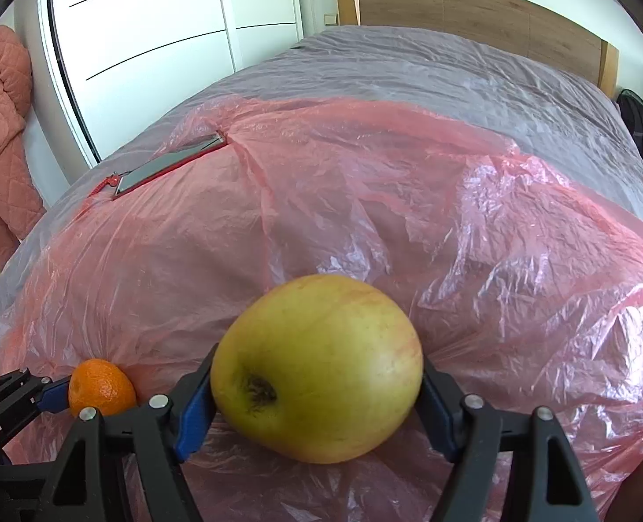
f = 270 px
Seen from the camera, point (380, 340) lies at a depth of 74 mm.
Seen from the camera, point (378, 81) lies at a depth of 383 mm.
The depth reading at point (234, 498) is 74 mm.
